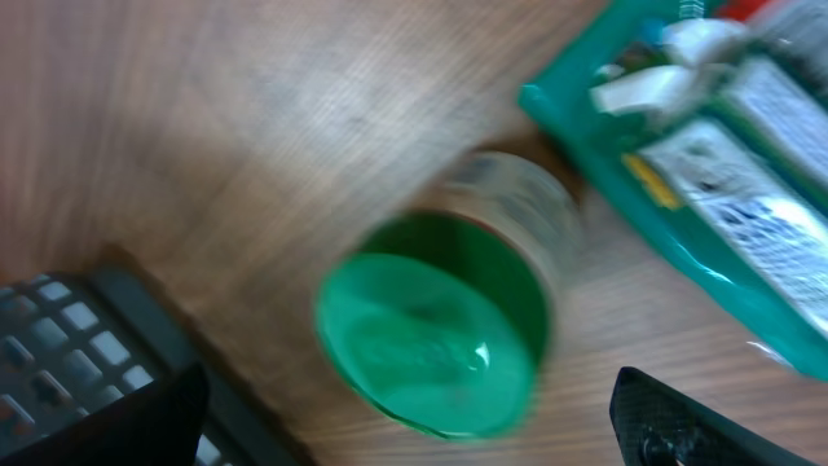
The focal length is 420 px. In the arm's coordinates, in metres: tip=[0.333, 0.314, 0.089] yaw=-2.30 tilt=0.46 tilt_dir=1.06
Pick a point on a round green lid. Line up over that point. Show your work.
Round green lid: at (434, 343)
Spot straight below the gripper: (437, 339)
Offset right in the image ~ -0.001 m
Offset up in the image ~ -0.002 m
Image right, in the arm's axes = (cos(yaw), sin(yaw)) = (cos(-2.30), sin(-2.30)) = (-0.666, -0.746)
Image up, in the arm's axes = (-sin(yaw), cos(yaw)) = (0.746, -0.666)
Move = offset right * image right + offset up * image up = -0.001 * (-0.666, -0.746) + (-0.002) * (0.746, -0.666) = (-0.001, 0.002) m
Target = tip + move = (0.333, 0.314) + (-0.001, 0.002) = (0.332, 0.316) m
Distance to move = sqrt((-0.001)**2 + 0.002**2) = 0.002 m
Lined up before the move (within 0.02 m)? 0.002 < 0.02, so yes
